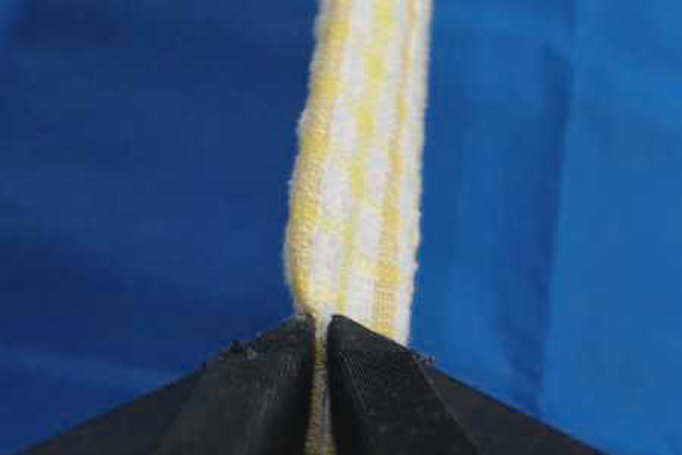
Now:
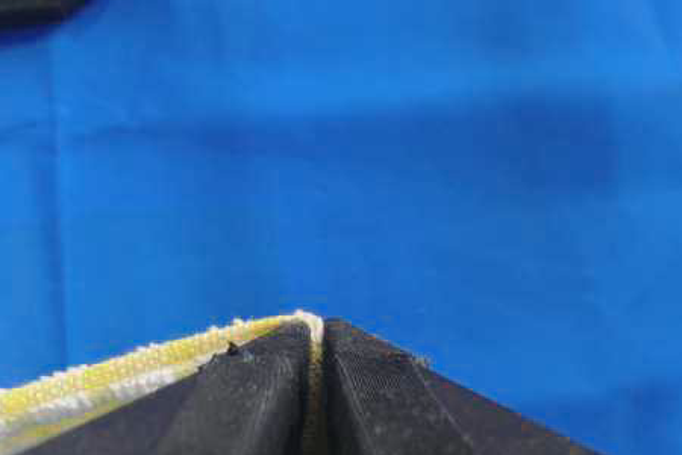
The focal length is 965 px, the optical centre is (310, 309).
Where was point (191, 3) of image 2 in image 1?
out of view
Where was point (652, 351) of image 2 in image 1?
out of view
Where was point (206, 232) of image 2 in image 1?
out of view
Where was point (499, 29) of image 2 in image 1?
out of view
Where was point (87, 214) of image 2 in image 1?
out of view
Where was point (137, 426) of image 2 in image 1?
on the gripper
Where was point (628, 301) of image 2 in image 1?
out of view
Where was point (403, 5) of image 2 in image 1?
out of view
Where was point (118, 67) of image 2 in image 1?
out of view
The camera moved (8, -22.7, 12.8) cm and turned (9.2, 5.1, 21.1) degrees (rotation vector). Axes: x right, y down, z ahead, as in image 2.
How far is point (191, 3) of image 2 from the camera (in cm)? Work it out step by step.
Match in image 1: out of view, so can't triangulate
Depth: about 41.9 cm
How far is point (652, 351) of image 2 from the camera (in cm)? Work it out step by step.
Match in image 1: out of view, so can't triangulate
Depth: about 33.6 cm
